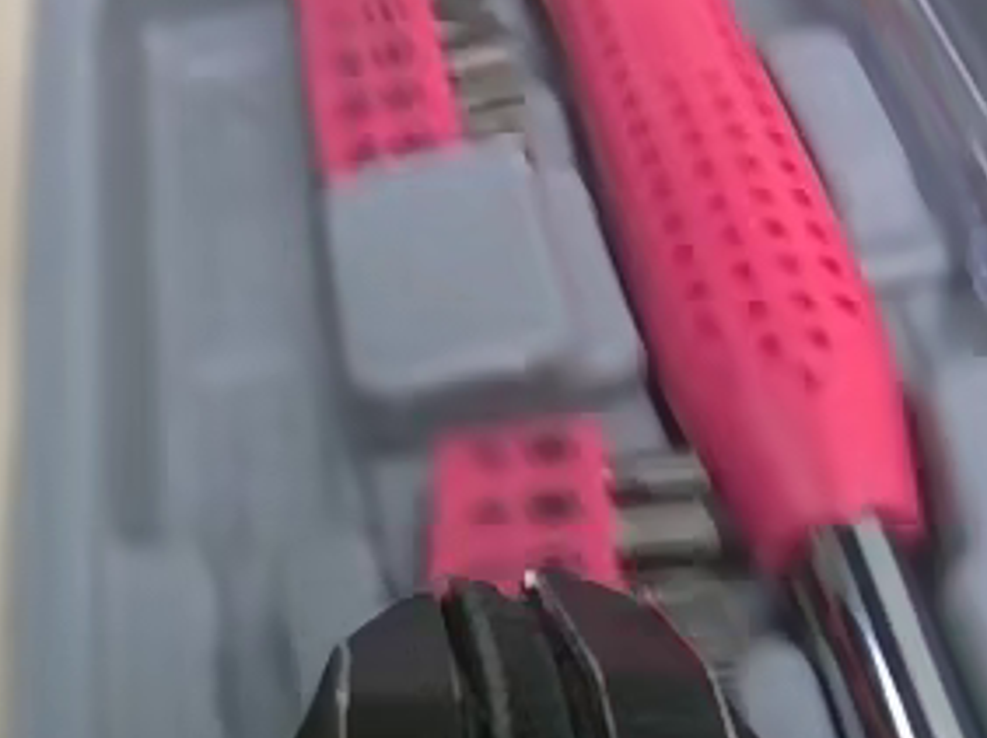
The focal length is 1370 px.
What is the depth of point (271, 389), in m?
0.145
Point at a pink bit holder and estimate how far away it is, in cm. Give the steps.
Position in the image: (523, 491)
Edge pixels: (432, 501), (610, 501)
Span in pixels = 610 - 432 = 178 px
Actual span ≈ 1.6 cm
Depth = focal length · actual span / span in pixels = 1370 · 1.6 / 178 = 12.3 cm
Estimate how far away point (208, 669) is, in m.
0.122
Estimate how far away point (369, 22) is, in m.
0.162
